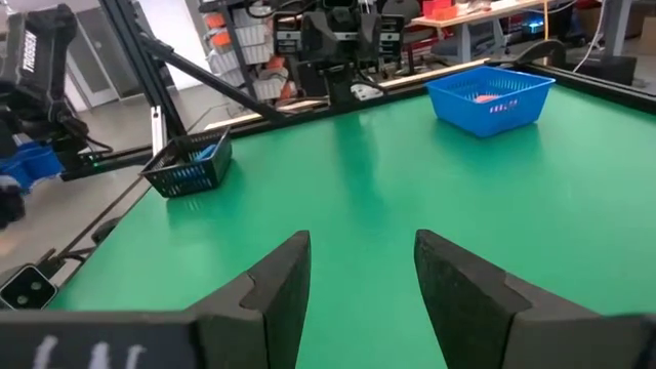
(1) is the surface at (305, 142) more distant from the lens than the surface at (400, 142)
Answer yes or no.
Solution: yes
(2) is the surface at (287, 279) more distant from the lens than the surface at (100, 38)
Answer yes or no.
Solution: no
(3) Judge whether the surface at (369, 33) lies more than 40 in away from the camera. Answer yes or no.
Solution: no
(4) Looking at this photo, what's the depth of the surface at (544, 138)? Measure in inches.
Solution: 16.9
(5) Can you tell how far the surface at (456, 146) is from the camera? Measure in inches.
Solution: 18.2
